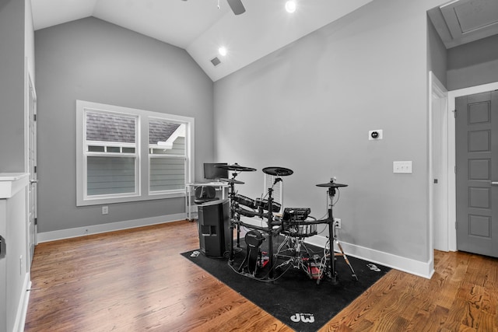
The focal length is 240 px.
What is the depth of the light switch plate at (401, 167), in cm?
266.8
